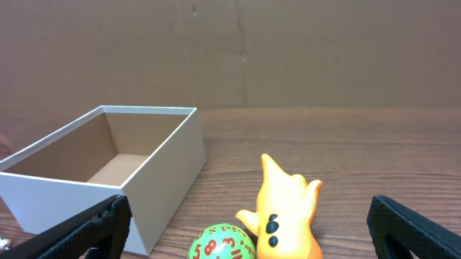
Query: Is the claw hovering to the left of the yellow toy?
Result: Yes
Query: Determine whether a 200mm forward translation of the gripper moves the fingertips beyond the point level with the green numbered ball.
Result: Yes
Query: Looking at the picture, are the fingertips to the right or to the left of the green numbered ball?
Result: right
